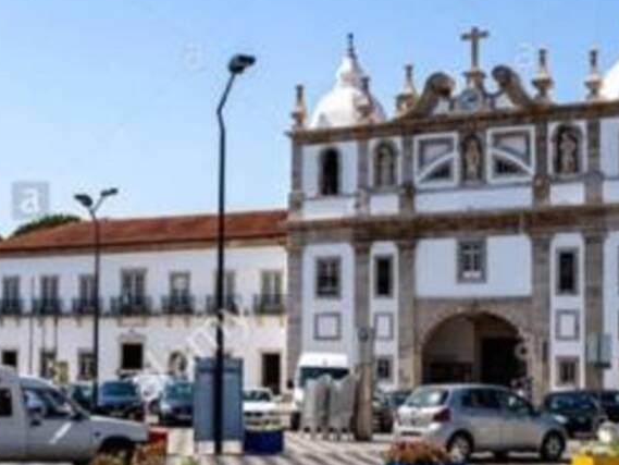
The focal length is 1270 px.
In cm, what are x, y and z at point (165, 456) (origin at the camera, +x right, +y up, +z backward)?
(-179, -279, -1574)

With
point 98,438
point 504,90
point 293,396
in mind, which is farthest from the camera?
point 504,90

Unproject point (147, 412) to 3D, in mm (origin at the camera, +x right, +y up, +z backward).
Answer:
(-5104, -5653, -39781)

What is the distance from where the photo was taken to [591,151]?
4649 centimetres

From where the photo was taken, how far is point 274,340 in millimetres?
53264

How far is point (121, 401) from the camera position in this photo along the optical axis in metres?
37.5

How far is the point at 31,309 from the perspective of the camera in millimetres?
59224

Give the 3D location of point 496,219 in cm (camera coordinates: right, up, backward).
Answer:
(700, 49, -4769)

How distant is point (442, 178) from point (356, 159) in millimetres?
3864

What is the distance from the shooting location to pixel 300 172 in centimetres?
5208

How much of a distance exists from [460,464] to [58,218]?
64596mm

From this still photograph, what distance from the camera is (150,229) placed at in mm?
58227

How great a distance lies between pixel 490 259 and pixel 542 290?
2.35 m

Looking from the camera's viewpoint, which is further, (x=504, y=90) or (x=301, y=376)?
(x=504, y=90)

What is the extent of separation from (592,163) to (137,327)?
21.6 meters

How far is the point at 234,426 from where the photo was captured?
25.6 metres

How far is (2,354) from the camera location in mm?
60280

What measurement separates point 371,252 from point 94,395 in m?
16.5

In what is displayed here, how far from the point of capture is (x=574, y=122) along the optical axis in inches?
1849

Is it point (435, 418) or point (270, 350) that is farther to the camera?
point (270, 350)

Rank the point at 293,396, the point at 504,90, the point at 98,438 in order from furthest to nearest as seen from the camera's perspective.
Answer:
the point at 504,90, the point at 293,396, the point at 98,438

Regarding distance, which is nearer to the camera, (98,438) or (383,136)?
(98,438)

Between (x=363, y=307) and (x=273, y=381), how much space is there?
18.4 feet
